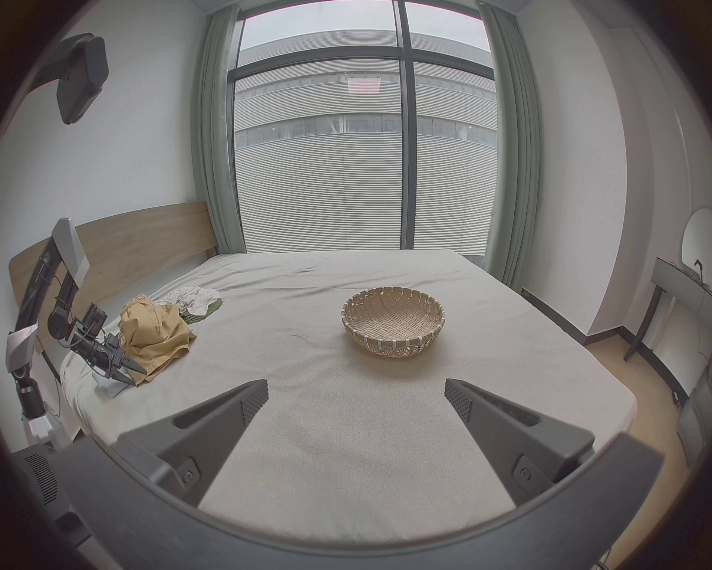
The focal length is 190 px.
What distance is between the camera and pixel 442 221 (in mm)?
1346

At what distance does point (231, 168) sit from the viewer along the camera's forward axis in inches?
48.18

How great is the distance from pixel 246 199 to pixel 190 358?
1.393 meters

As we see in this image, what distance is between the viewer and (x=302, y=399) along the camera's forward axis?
1.131 feet

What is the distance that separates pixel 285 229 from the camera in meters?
1.470

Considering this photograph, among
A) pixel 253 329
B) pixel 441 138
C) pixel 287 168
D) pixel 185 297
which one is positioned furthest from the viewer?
pixel 287 168

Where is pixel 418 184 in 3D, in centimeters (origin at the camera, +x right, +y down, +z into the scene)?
(44.9, -73.3, 125.2)

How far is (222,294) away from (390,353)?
2.559ft

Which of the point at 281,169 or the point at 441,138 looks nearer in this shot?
the point at 441,138

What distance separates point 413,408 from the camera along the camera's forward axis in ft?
1.032

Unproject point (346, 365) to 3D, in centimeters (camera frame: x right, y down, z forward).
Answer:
(-2.1, 18.2, 42.2)

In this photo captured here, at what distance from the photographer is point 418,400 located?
32.9 centimetres

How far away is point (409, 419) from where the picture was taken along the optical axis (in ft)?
0.965

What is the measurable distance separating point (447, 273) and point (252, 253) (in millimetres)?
1402

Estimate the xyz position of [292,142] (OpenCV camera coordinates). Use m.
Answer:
(-0.487, -1.098, 1.216)

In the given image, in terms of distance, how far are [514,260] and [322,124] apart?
72.46 inches

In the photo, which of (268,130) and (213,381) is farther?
(268,130)

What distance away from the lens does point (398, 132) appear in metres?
1.200

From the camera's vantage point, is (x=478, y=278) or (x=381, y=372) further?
(x=478, y=278)

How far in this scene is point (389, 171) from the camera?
1321mm

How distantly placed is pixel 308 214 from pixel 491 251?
1.467 meters

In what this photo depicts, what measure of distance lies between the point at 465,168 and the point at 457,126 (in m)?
0.328

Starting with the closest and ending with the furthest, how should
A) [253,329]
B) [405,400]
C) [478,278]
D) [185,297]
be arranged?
[405,400] < [253,329] < [185,297] < [478,278]
